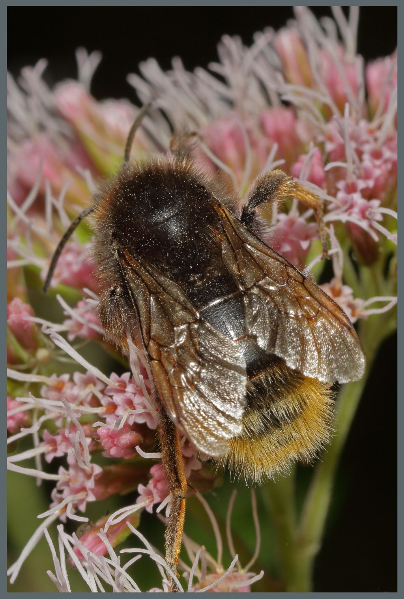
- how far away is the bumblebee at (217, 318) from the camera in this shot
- Relative to the camera, the bumblebee at (217, 318) sits at a depth of 4.2 cm.
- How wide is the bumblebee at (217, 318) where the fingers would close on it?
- The physical width of the bumblebee at (217, 318) comes out to 0.8 cm.
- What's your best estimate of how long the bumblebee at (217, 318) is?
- Physically, the bumblebee at (217, 318) is about 1.6 cm in length.
